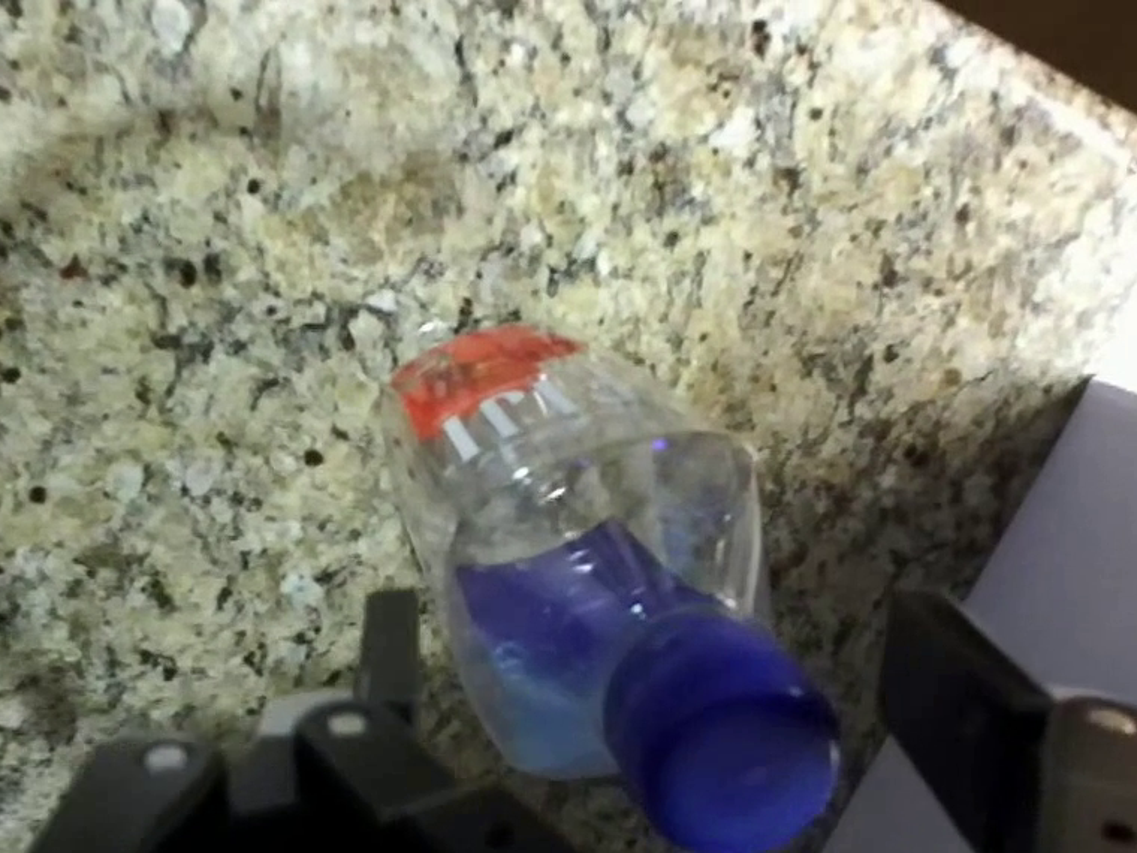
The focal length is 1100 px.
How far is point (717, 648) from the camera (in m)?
0.15
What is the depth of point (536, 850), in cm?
9.2
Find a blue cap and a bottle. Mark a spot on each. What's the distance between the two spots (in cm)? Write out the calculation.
Blue cap: at (717, 720), depth ≈ 14.5 cm
Bottle: at (657, 656), depth ≈ 15.6 cm
Offset in the image plane ≈ 1.0 cm
Depth offset = 15.6 - 14.5 = 1.1 cm
Straight-line distance = √(offset in the image plane² + depth offset²) = √(1.0² + 1.1²) = 1.5 cm
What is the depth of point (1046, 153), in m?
0.31
